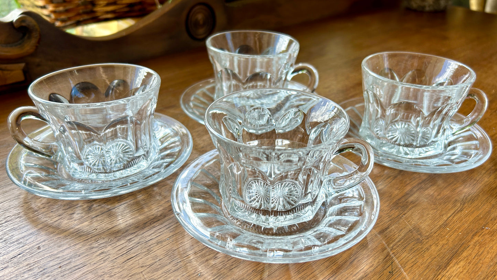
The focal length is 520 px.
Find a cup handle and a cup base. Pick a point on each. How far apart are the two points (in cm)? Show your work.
Cup handle: pixel (358, 171), depth: about 33.8 cm
Cup base: pixel (274, 229), depth: about 33.2 cm
Offset in the image plane: about 6.5 cm
Depth offset = 33.8 - 33.2 = 0.6 cm
Total distance = sqrt(offset in the image plane^2 + depth offset^2) = sqrt(6.5^2 + 0.6^2) = 6.5 cm
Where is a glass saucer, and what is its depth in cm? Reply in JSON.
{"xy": [262, 246], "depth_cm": 30.7}
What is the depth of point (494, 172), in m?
0.407
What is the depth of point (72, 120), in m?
0.364
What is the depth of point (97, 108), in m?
0.354
